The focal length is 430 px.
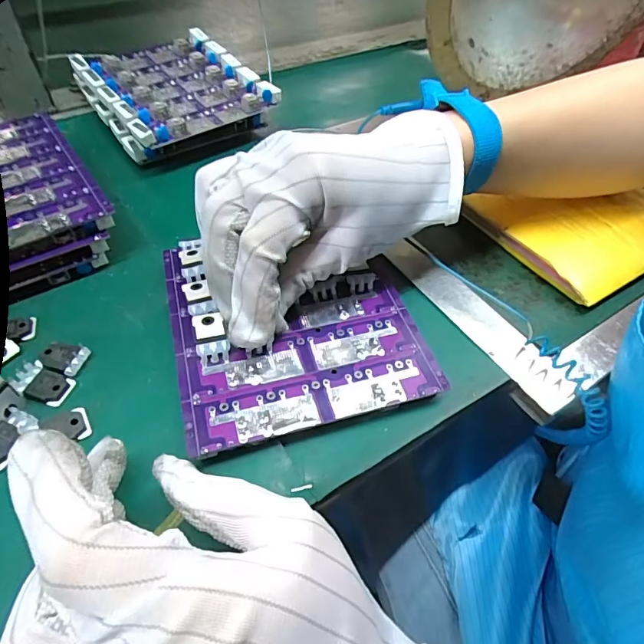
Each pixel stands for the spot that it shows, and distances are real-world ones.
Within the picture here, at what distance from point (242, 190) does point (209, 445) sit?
11.7 centimetres

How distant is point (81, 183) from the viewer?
0.270m

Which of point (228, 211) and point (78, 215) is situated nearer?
point (228, 211)

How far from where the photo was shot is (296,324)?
9.36 inches

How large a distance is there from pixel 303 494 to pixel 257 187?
0.458ft

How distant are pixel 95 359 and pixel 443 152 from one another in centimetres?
21.4

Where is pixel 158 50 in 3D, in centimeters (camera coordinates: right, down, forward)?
(-15.1, -25.0, 40.1)

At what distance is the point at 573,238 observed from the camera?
0.301 m

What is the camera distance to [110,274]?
0.274 meters

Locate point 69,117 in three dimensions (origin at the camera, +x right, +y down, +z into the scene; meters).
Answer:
(-0.224, -0.181, 0.386)

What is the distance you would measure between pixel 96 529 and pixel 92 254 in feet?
0.619

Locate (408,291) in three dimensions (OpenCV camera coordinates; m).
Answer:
(0.054, -0.019, 0.272)

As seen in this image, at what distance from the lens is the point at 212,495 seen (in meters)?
0.160

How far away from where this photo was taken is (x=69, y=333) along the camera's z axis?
24.1cm

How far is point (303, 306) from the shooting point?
0.809 feet

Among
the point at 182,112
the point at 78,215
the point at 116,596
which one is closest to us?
the point at 116,596

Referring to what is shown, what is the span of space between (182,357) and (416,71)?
0.472 metres

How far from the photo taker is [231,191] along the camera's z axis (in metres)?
0.205

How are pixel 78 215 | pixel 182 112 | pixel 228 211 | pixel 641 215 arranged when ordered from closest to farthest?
pixel 228 211 → pixel 78 215 → pixel 641 215 → pixel 182 112

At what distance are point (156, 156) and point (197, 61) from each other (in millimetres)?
116

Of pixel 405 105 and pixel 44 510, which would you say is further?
pixel 405 105

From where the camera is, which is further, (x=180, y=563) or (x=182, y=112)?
(x=182, y=112)

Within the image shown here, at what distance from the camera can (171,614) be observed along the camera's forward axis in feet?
0.382
